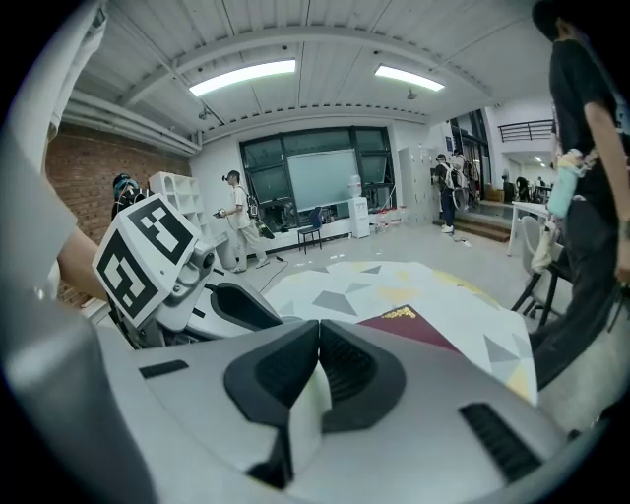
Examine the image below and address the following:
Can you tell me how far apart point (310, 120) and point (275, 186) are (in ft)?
5.296

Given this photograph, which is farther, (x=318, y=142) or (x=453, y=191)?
(x=318, y=142)

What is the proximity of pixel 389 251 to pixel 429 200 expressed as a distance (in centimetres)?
207.3

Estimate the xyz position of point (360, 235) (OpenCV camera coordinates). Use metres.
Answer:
(0.834, -0.274, 3.031)

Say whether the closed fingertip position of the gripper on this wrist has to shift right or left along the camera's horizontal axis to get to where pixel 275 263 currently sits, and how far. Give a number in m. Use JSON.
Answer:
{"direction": "left", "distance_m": 0.815}

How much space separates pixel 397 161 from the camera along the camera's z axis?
3.088m

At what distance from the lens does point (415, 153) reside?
2.588 m

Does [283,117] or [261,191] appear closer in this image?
[283,117]

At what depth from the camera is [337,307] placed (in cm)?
31.0

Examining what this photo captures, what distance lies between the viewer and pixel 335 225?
10.525 feet

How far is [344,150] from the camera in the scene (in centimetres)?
311.4

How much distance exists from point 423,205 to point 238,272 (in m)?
4.205

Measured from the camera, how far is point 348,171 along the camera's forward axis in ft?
10.804

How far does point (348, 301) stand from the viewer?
322 mm

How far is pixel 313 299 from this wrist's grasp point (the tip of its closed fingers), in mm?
253

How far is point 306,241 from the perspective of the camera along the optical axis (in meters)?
3.121

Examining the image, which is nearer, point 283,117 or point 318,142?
point 283,117

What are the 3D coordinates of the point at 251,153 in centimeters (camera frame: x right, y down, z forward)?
(-154.9, -214.3, 280.3)

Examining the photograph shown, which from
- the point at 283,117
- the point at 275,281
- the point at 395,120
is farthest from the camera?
the point at 395,120

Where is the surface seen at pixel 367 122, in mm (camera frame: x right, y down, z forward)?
(1096, -2964, 2771)

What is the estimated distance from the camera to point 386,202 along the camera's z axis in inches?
146.38

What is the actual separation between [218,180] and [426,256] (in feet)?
13.201

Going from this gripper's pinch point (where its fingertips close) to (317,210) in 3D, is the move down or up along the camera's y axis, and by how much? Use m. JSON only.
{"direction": "up", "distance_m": 0.781}

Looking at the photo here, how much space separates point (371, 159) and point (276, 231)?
296.5cm

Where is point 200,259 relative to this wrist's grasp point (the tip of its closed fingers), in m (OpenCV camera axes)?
(-0.102, -0.044, 0.006)

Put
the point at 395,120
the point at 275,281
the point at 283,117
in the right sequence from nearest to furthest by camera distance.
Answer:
the point at 275,281, the point at 283,117, the point at 395,120

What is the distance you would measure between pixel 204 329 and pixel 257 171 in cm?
359.7
